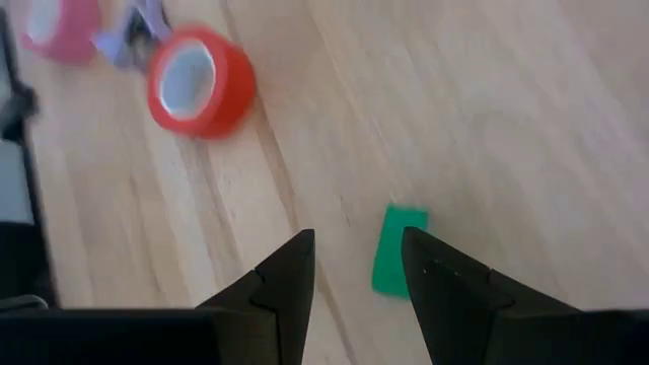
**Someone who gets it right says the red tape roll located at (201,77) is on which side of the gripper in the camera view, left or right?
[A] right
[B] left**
[B]

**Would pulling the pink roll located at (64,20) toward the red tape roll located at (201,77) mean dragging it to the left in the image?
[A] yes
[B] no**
[B]

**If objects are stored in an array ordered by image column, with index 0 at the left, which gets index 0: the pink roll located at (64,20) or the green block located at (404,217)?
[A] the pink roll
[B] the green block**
[A]

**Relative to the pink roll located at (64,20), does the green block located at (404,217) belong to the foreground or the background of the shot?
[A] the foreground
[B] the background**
[A]

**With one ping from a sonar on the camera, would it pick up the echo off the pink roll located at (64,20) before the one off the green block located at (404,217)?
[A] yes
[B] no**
[B]

